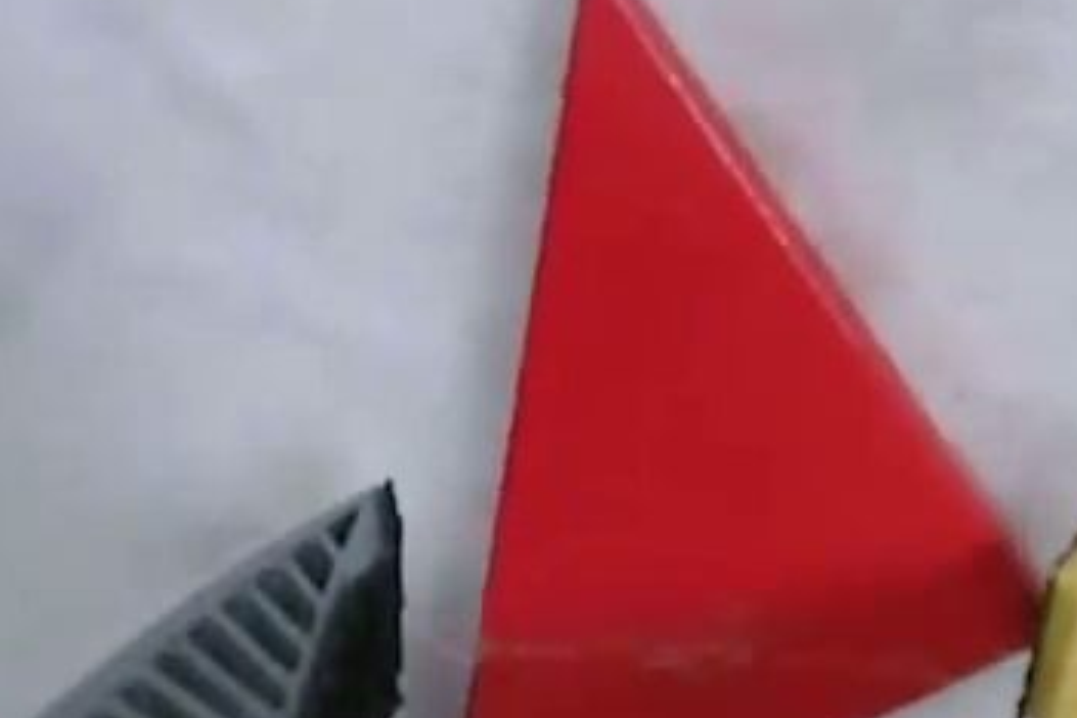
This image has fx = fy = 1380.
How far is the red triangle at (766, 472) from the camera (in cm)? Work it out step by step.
Real size ≈ 4.2 cm
Opposite edges: (514, 432), (990, 508)
Apparent size = √((990 − 514)² + (508 − 432)²) = 482 px
Depth = focal length × real size ÷ apparent size = 1380 × 4.2 ÷ 482 = 12.0 cm
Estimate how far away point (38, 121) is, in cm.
14.7
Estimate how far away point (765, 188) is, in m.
0.12
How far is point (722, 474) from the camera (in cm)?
12.2
